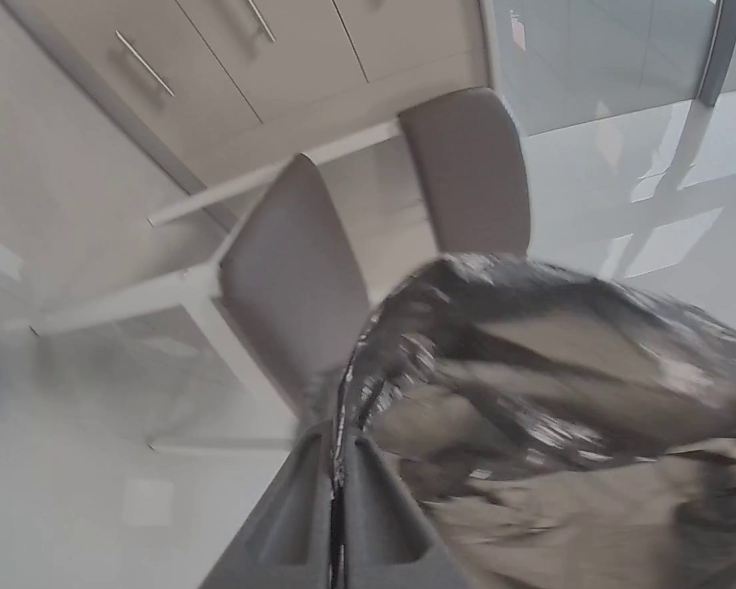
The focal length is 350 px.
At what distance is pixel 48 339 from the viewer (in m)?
0.427

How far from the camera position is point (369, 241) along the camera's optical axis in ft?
3.288

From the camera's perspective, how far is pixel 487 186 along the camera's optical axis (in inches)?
23.27

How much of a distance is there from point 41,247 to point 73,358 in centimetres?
20.0

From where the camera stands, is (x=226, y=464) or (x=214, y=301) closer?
(x=214, y=301)

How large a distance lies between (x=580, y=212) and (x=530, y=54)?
59.5cm

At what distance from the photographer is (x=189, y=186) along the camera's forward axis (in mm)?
791

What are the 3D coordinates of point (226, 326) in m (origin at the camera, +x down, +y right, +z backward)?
(0.036, -0.146, -0.341)

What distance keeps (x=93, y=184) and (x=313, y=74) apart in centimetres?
49.1

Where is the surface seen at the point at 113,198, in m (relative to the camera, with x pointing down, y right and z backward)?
(-0.190, -0.532, -0.586)

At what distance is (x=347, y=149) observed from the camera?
1.847 feet

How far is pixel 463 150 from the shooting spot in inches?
21.58

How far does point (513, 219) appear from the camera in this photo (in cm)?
63.4

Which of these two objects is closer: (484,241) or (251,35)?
(251,35)

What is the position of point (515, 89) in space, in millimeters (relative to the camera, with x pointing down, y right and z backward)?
(-735, 564, -1097)

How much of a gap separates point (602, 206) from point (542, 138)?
0.409m

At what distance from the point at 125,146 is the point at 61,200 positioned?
23.2 cm

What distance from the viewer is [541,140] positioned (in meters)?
1.323

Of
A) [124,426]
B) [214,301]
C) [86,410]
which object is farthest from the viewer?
[124,426]

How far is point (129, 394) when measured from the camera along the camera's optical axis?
1.892 ft

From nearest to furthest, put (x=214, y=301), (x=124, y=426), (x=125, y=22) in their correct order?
(x=214, y=301)
(x=125, y=22)
(x=124, y=426)

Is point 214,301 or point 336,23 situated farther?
point 336,23

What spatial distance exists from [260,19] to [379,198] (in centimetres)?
50.7
